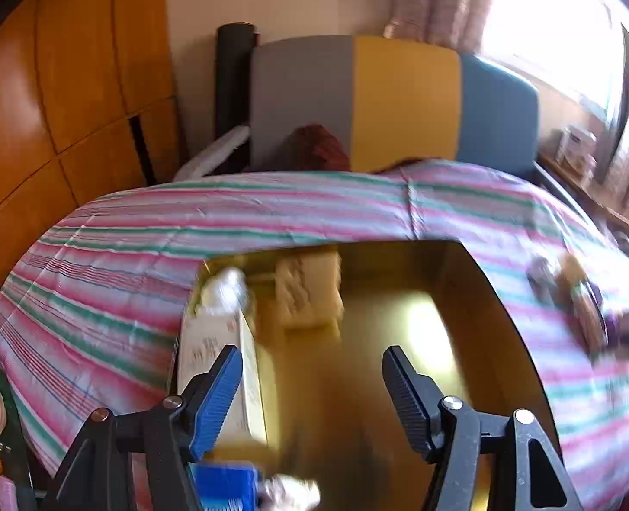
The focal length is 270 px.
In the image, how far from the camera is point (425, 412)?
6.7cm

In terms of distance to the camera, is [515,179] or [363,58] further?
[363,58]

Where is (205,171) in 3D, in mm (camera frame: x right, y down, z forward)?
(-289, -227, 645)

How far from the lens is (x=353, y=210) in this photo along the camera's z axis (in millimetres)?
390

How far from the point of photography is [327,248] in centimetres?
26.0

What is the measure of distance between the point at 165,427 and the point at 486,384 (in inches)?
9.62

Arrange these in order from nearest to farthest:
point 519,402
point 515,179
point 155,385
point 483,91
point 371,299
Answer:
point 519,402 → point 155,385 → point 371,299 → point 515,179 → point 483,91

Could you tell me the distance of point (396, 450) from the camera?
15.5 centimetres

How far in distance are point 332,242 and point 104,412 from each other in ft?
0.755

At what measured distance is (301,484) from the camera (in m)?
0.127

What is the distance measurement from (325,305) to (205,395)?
0.153 m

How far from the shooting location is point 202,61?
936 millimetres

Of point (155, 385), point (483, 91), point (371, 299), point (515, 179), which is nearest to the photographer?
point (155, 385)

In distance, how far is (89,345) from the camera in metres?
0.220

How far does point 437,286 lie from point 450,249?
4.5cm

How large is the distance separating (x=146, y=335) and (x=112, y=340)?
51mm

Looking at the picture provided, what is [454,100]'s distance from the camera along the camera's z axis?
0.702 m

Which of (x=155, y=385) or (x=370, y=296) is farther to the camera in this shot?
(x=370, y=296)

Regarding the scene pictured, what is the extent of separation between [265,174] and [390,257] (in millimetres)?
308

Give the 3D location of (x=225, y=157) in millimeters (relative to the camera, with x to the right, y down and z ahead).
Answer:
(-270, -303, 742)

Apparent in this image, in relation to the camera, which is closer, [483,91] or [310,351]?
[310,351]

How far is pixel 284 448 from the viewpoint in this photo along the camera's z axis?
160mm

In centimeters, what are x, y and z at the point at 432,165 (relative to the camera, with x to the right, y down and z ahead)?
(24.1, -18.8, 48.7)
